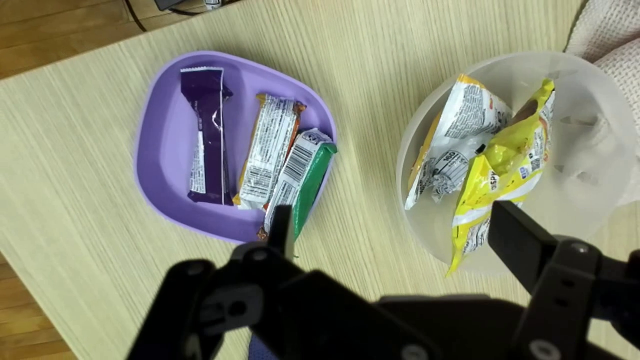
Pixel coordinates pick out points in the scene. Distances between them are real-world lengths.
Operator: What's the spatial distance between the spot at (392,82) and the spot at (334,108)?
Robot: 0.064 m.
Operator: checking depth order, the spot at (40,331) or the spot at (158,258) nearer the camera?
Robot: The spot at (158,258).
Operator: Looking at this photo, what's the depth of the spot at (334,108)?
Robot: 0.372 m.
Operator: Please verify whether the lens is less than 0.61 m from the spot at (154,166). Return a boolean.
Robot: True
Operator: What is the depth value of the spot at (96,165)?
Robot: 0.385 m.
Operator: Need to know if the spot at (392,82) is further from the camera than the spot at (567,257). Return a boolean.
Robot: True
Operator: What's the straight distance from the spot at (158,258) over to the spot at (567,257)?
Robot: 0.423 m.
